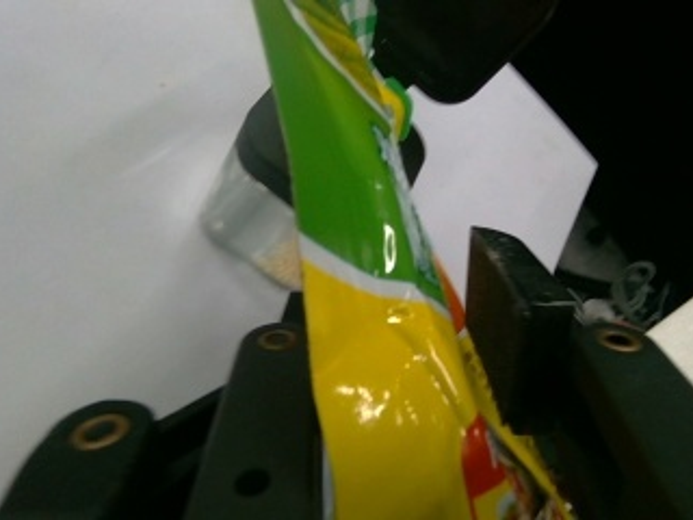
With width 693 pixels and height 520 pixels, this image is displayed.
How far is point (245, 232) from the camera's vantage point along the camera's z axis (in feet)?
0.780

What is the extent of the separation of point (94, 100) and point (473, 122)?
276 millimetres

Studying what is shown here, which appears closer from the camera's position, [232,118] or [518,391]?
[518,391]

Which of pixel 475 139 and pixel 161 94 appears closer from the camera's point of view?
pixel 161 94

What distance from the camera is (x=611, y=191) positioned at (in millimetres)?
1274

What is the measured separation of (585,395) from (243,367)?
5.0 cm

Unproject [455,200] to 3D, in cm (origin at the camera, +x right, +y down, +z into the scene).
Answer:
(8.1, -4.4, 34.5)

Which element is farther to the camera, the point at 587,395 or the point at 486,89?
the point at 486,89

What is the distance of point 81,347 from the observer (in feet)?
0.657

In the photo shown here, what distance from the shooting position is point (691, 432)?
0.053m

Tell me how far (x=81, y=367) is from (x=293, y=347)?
0.162m

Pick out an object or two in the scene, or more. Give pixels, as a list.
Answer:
- packet [377,358]

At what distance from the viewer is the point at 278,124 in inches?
7.36

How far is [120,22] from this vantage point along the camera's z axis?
0.263 m

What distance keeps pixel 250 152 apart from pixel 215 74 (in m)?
0.129

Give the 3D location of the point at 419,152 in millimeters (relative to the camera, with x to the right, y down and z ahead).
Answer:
(34, -50, 220)

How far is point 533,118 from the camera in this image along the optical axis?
1.418 ft

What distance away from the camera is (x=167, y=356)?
0.215 metres
